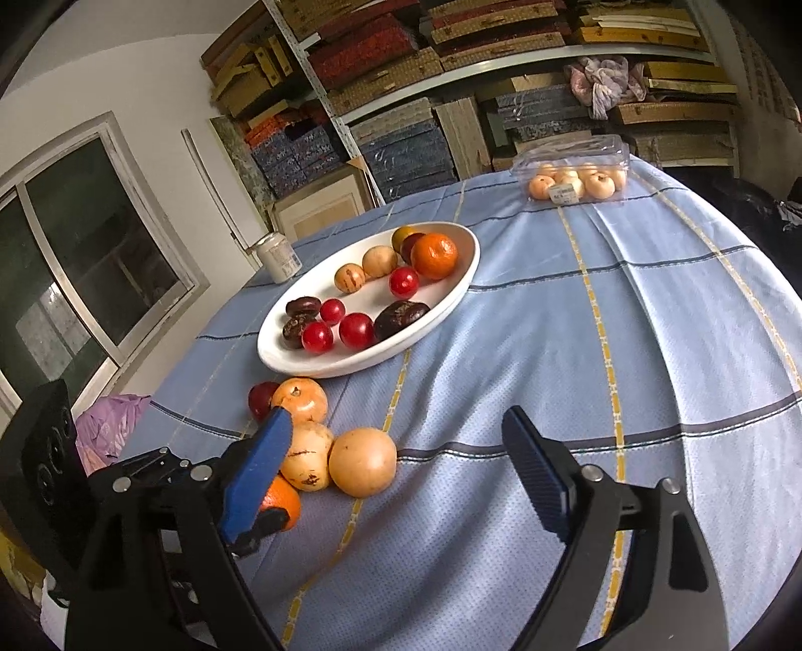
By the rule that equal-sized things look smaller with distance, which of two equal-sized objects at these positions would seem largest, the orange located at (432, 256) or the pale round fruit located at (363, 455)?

the pale round fruit

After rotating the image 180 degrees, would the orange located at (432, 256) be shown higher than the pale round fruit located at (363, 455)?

no

